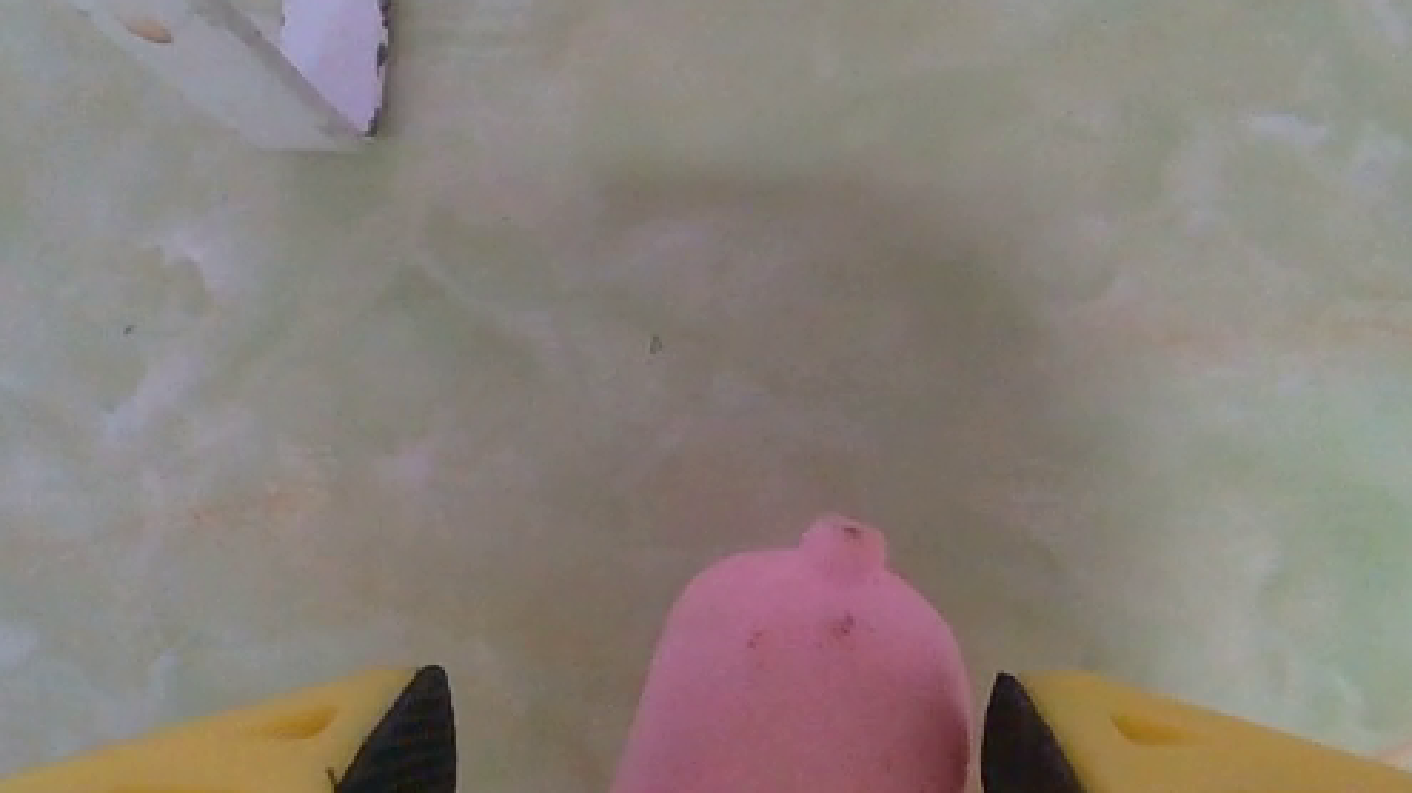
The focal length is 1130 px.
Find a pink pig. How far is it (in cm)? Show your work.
Pixel: (794, 768)
Edge pixels: (626, 753), (968, 753)
Size in the image = 968 - 626 = 342 px
True size ≈ 2.9 cm
Depth = focal length * true size / size in the image = 1130 * 2.9 / 342 = 9.6 cm
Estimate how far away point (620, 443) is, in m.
0.12
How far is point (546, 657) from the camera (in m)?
0.12
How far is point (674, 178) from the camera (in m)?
0.12
